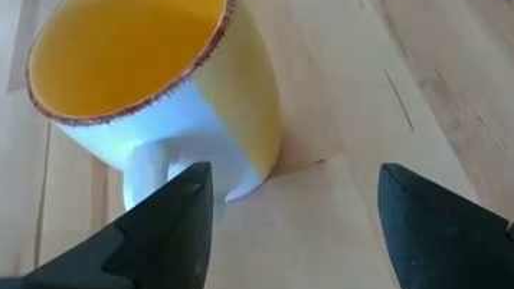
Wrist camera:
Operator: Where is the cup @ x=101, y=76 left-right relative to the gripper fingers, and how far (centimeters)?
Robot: 7.5 centimeters to the left, approximately.
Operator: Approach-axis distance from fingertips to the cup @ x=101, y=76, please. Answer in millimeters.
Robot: About 92 millimeters along the axis.
